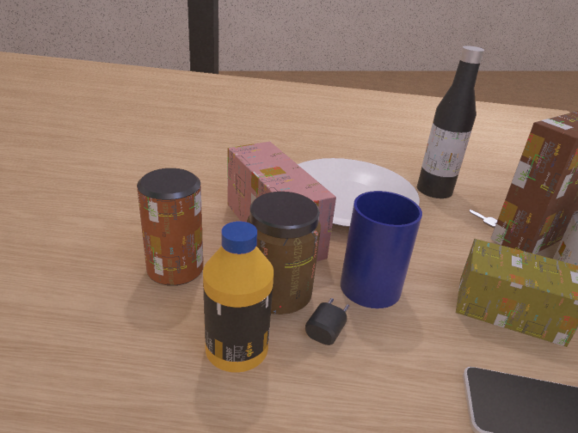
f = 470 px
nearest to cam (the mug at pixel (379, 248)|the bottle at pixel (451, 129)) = the mug
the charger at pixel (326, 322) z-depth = 47 centimeters
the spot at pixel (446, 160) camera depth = 73 centimeters
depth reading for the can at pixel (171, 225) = 49 centimeters
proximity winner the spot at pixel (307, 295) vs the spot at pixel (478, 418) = the spot at pixel (478, 418)
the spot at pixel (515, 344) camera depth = 50 centimeters
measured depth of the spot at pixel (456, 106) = 69 centimeters
